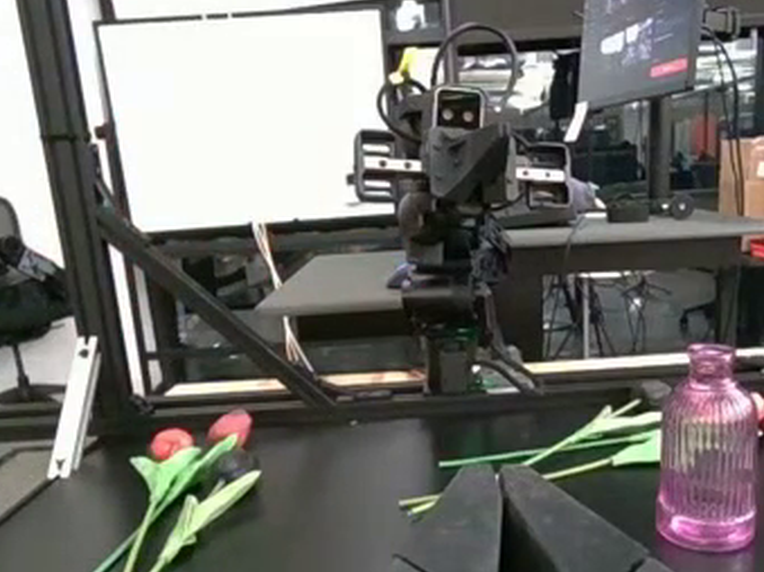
### Judging by the image, how wide do you think the pink vase is? (in centimetres) Round it. Return JSON.
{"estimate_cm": 6}

### Could you estimate how far the pink vase is from the camera? (in centimetres) Round it. Return JSON.
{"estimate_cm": 45}

### what length is the pink vase
(in centimetres) Round it. Return JSON.
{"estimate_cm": 13}

